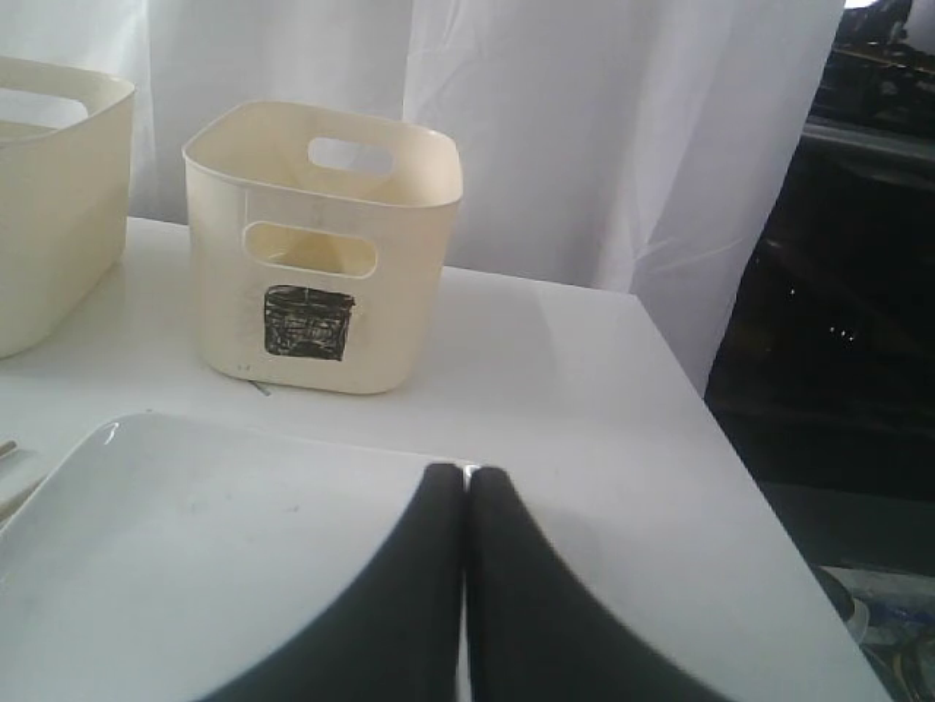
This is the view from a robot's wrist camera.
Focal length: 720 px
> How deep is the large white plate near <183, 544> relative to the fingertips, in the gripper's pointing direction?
~21.3 cm
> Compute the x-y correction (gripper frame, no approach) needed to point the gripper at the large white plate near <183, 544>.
14.4 cm left; 17.0 cm down
